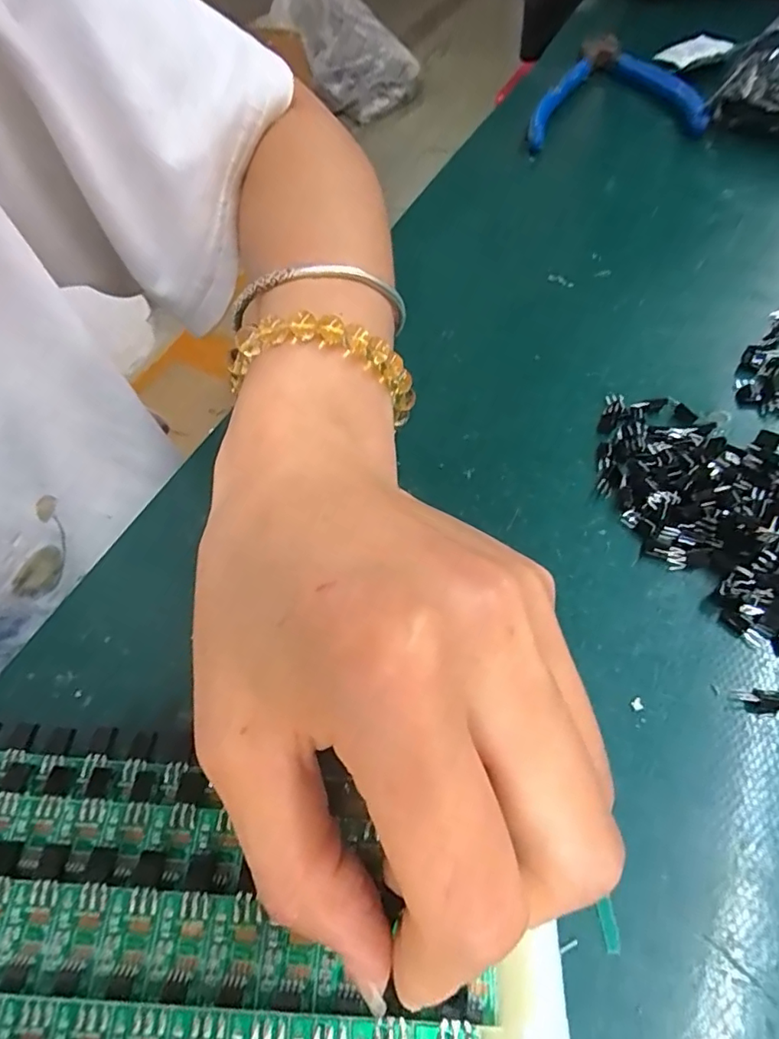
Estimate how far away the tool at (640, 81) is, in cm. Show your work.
Edge pixels: (526, 132), (709, 111)
Real span across the line of sight ~ 11.6 cm
Span in pixels = sqrt((709 - 526)**2 + (132 - 111)**2) = 184 px
Focal length ~ 530 px
Distance = focal length * real span / span in pixels = 530 * 11.6 / 184 = 33.4 cm
